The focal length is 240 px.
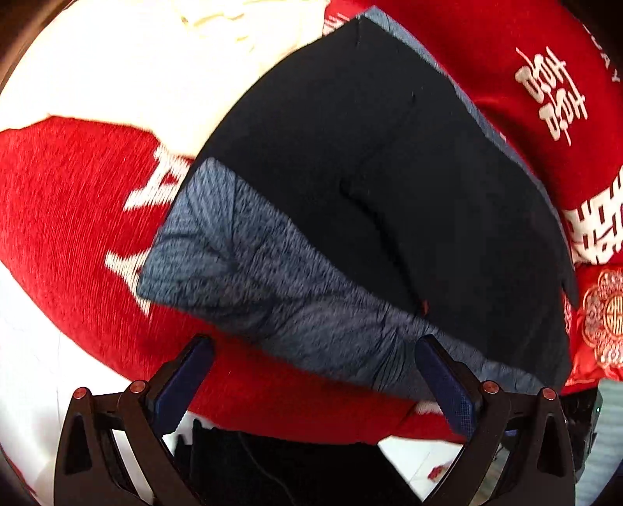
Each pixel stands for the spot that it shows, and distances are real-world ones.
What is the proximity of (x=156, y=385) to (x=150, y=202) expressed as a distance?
0.256ft

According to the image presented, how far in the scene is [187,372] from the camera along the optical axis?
81 mm

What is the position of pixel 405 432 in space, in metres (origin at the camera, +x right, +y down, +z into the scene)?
(0.085, 0.156, 0.174)

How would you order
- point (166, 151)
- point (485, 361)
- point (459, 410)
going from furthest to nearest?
point (485, 361), point (166, 151), point (459, 410)

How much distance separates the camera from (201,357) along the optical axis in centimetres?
9.5

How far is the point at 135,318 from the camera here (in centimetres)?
9.6

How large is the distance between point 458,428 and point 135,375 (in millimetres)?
173

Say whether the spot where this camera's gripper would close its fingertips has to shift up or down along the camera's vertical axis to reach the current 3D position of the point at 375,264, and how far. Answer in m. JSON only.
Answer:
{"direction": "up", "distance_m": 0.035}

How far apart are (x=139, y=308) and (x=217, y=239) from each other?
0.062 metres

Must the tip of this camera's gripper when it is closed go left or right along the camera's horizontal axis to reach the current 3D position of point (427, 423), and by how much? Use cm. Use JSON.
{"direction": "right", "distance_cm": 10.6}

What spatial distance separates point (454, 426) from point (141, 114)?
0.639ft

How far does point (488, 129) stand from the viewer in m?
0.225

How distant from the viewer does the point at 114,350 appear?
0.097 meters

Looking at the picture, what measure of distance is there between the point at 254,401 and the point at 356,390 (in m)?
0.066

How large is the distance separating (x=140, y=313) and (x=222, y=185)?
0.252 feet

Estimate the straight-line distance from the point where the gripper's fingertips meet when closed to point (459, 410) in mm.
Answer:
87

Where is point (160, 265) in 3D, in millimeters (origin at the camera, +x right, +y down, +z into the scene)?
(-58, 0, 77)

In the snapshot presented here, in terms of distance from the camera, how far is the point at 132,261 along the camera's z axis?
0.091m

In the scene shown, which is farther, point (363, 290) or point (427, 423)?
point (427, 423)

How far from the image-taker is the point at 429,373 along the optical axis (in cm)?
9.5

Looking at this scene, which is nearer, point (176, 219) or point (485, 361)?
point (176, 219)

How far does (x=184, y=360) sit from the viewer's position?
3.22 inches

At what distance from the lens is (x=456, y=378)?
0.072m

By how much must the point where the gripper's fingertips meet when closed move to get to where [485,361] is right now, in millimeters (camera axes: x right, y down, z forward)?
(131, 39, 9)

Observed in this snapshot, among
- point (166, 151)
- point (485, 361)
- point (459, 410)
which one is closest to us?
point (459, 410)

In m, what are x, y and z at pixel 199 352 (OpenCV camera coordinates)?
(-0.051, 0.039, 0.093)
